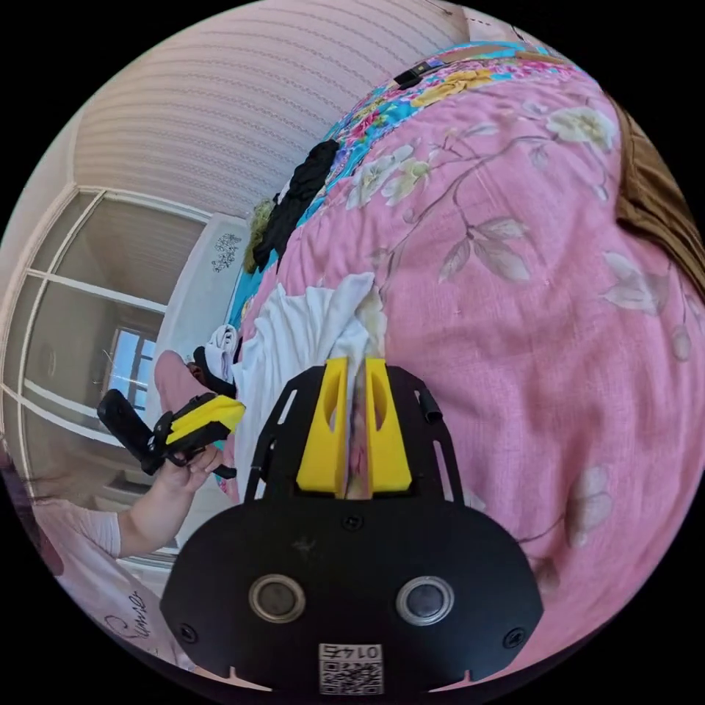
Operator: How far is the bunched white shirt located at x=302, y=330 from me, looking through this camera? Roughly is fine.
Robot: 36 centimeters.
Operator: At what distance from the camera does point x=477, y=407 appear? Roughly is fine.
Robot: 12 centimeters.
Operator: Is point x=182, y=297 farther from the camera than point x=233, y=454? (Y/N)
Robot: Y.
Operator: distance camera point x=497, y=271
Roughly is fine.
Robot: 12 centimeters.
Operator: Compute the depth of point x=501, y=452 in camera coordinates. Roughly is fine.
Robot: 10 centimeters.
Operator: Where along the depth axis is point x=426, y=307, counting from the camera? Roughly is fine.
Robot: 16 centimeters.
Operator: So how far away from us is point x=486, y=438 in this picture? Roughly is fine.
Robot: 11 centimeters.
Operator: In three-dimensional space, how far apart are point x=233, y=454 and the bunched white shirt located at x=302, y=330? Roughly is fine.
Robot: 57 centimeters.
